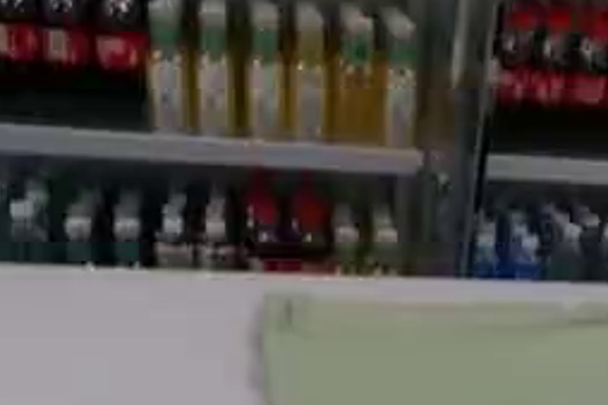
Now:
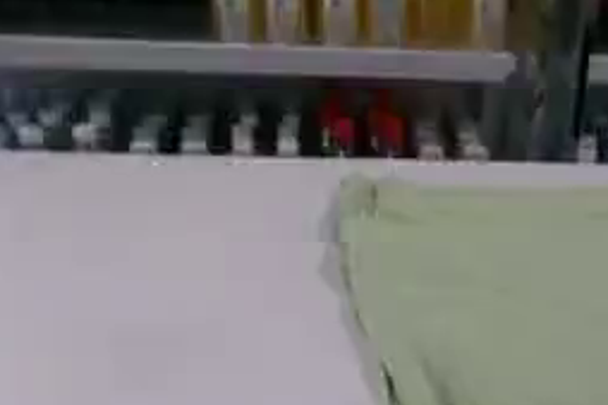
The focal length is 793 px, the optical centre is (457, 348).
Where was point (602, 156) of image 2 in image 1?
[499, 244]
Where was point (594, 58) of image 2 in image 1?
[491, 157]
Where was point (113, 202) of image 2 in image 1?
[78, 314]
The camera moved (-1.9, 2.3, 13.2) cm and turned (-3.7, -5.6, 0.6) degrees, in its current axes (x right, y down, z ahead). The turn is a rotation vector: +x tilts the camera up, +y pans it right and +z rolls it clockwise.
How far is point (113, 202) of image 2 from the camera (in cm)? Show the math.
Same point in image 1: (78, 314)
Lens distortion: small
Corrected for the turn = (78, 314) rotated by (3.7, 5.6, -0.6) degrees = (167, 268)
Disparity in y = 268 - 202 = 66 px
Pixels from centre = 268 - 348 = -80 px
Depth = (focal length * move down - pixels from centre * move ahead) / disparity = (793 * 2.3 - (-80) * 13.2) / 66 = (1823.9 - (-1056)) / 66 = 2879.9 / 66 = 43.6 cm
